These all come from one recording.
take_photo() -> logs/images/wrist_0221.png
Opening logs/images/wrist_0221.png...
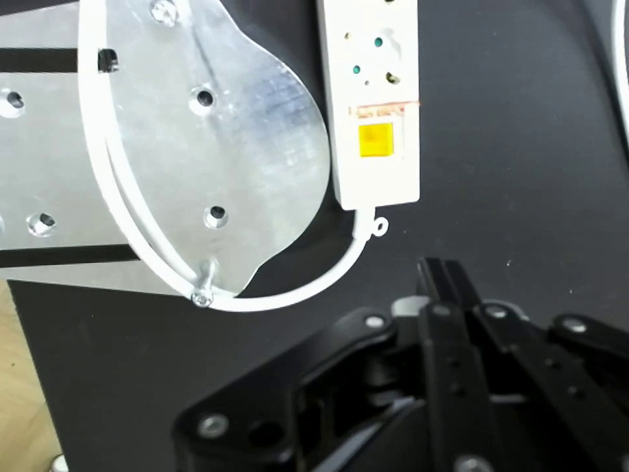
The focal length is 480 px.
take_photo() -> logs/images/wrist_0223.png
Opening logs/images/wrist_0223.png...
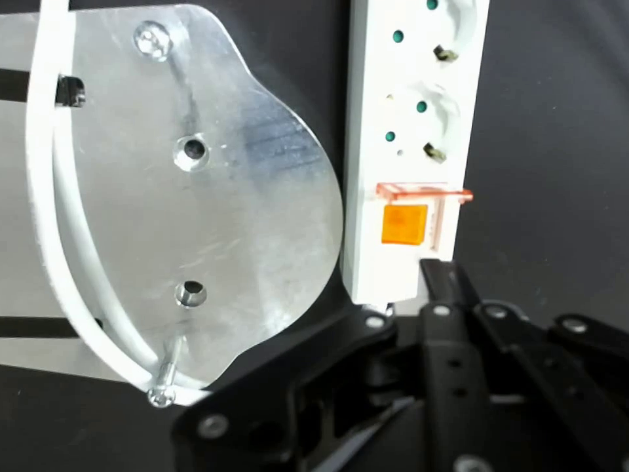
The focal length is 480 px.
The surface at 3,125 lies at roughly 0.206 m from the camera.
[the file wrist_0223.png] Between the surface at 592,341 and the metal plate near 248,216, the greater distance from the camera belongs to the metal plate near 248,216.
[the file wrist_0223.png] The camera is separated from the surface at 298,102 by 0.231 m.
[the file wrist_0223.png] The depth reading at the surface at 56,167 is 0.213 m.
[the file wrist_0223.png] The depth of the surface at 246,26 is 0.216 m.
